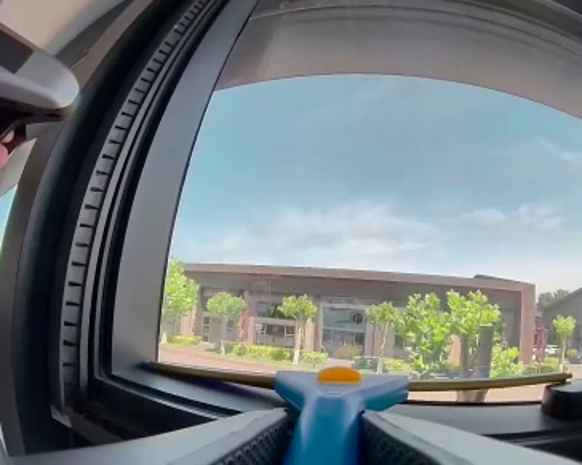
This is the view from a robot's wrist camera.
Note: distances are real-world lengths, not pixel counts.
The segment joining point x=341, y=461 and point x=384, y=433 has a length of 21 mm.
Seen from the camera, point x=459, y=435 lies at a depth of 47 mm.
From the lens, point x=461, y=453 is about 37 mm away.
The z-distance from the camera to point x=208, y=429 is 62 mm.
